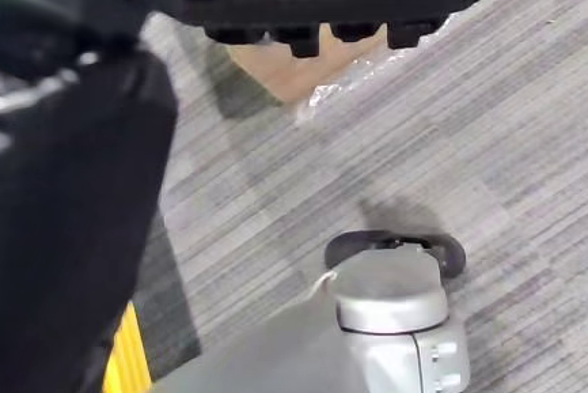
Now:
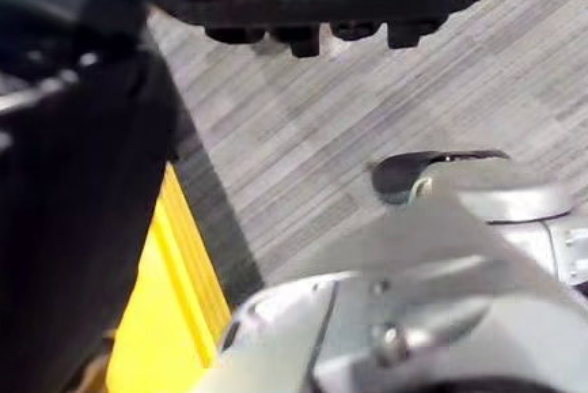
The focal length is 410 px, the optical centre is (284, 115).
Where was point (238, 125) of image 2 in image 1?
[198, 189]
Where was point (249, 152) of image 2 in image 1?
[206, 218]
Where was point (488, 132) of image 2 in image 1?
[439, 214]
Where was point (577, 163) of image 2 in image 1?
[523, 253]
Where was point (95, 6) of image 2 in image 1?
on the gripper
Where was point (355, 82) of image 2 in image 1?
[314, 154]
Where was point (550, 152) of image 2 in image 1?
[497, 240]
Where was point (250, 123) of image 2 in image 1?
[210, 187]
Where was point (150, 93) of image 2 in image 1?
on the gripper
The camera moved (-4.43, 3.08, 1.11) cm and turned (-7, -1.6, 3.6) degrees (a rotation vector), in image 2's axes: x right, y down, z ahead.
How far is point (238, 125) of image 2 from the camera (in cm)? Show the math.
Match in image 1: (198, 189)
Lens distortion: small
Corrected for the turn = (198, 189) rotated by (7, 1.6, -3.6) degrees = (214, 143)
Disparity in x = 214 - 238 = -24 px
Pixels from centre = 214 - 284 = -70 px
Depth = (focal length · move right - pixels from centre · move ahead) / disparity = (410 · (-4.43) - (-70) · 1.11) / (-24) = (-1816.3 - (-77.7)) / (-24) = -1738.6 / (-24) = 72.4 cm
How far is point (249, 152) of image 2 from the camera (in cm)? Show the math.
Match in image 1: (206, 218)
Lens distortion: small
Corrected for the turn = (206, 218) rotated by (7, 1.6, -3.6) degrees = (224, 170)
Disparity in x = 224 - 249 = -25 px
Pixels from centre = 224 - 284 = -60 px
Depth = (focal length · move right - pixels from centre · move ahead) / disparity = (410 · (-4.43) - (-60) · 1.11) / (-25) = (-1816.3 - (-66.6)) / (-25) = -1749.7 / (-25) = 70.0 cm
